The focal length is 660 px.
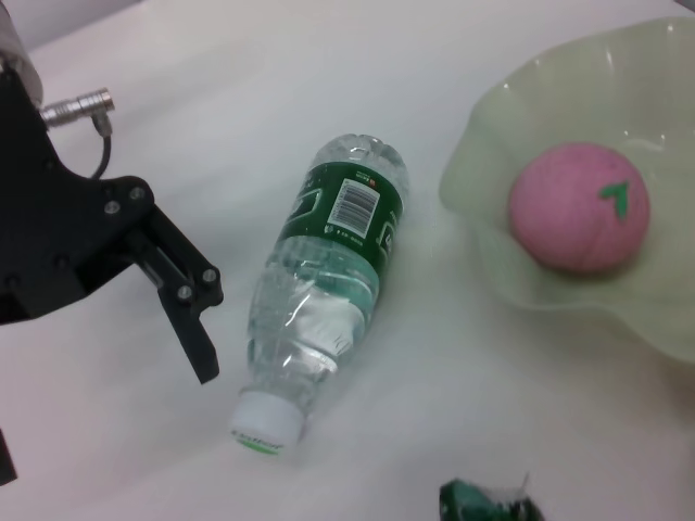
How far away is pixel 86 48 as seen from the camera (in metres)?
0.643

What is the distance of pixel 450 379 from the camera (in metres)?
0.325

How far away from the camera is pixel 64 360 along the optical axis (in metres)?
0.390

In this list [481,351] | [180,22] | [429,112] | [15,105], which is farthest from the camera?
[180,22]

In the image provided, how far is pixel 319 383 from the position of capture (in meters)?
0.310

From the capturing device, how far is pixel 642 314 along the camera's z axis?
0.322 meters

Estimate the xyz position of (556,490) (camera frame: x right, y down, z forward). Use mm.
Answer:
(85, 97, 281)

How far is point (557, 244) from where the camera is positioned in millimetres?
316

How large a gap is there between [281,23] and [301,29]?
0.026 m

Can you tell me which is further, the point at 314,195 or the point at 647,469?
the point at 314,195

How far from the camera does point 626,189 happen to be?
12.20 inches

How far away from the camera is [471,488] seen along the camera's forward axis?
0.849 feet

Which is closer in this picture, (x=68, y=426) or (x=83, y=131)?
(x=68, y=426)

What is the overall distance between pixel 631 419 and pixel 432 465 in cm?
9.0

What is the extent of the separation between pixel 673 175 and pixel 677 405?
0.464ft

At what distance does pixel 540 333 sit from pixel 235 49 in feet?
1.267

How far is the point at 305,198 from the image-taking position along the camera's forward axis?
0.349 metres

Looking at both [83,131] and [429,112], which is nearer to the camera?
[429,112]

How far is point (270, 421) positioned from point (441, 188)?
0.144m

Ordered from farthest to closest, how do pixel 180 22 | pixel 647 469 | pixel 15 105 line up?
1. pixel 180 22
2. pixel 647 469
3. pixel 15 105

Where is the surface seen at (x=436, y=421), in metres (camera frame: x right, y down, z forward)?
(0.039, 0.076, 0.313)

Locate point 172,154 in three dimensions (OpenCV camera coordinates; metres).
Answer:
(-0.138, -0.081, 0.501)

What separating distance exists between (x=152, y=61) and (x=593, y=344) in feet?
1.519
